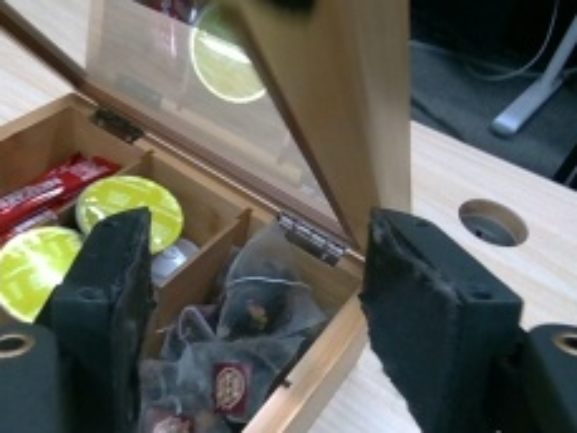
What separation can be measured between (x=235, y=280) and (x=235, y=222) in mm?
36

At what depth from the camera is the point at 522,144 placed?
171.7 centimetres

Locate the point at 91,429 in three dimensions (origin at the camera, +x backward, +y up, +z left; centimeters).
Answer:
(-7.1, -2.9, 2.7)

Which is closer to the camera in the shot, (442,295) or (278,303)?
(442,295)

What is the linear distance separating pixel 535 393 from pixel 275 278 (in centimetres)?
19.3

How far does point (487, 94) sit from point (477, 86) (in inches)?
1.88

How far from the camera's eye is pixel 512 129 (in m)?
1.715

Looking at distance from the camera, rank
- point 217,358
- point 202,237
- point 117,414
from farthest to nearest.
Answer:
point 202,237
point 217,358
point 117,414

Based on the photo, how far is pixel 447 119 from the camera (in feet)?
5.723

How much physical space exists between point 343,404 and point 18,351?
0.850 ft

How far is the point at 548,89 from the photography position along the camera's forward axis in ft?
6.239

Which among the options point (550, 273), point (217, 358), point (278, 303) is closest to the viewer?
point (217, 358)

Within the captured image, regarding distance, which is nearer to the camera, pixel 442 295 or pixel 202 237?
pixel 442 295

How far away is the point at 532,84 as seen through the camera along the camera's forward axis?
1919 mm

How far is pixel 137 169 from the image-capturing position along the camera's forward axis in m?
0.297

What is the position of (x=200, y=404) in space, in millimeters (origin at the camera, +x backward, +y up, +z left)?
(-218, -76, 36)

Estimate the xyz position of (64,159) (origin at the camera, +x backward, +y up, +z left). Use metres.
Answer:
(-0.339, 0.037, 0.145)

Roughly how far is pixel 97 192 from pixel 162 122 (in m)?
0.065

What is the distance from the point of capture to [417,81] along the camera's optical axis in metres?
1.891

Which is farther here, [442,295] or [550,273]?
[550,273]

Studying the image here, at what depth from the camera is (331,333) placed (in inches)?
9.38

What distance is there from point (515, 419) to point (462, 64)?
83.47 inches

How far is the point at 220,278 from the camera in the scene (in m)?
0.277
